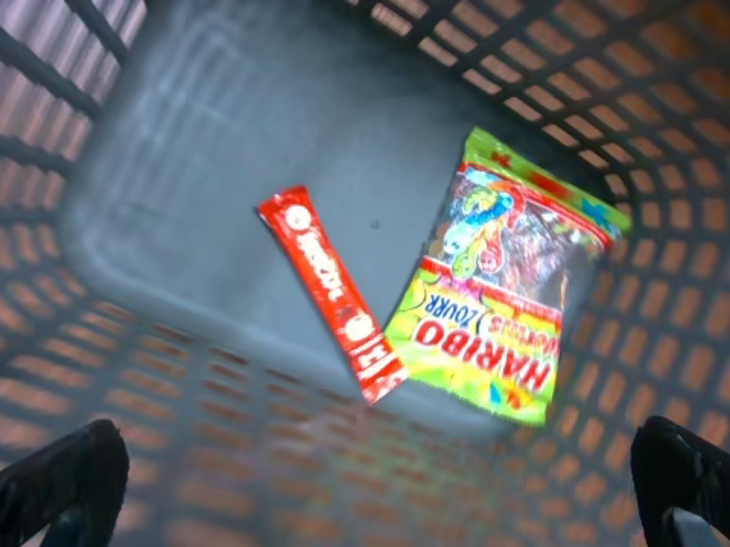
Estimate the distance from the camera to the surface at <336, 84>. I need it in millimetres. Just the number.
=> 326
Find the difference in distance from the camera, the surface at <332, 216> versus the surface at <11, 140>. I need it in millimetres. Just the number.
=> 118
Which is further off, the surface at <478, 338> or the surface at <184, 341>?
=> surface at <478, 338>
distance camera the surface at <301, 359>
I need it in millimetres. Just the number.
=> 333
